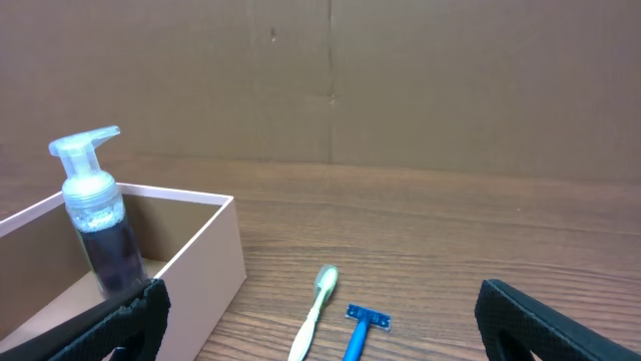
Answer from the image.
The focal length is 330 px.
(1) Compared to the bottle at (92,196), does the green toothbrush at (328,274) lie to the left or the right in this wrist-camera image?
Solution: Right.
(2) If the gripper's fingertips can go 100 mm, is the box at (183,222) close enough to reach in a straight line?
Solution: Nope.
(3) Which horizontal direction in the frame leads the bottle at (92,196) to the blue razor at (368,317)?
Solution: Right.
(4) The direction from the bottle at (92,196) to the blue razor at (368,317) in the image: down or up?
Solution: Down.
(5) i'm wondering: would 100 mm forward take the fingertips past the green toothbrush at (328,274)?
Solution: Nope.
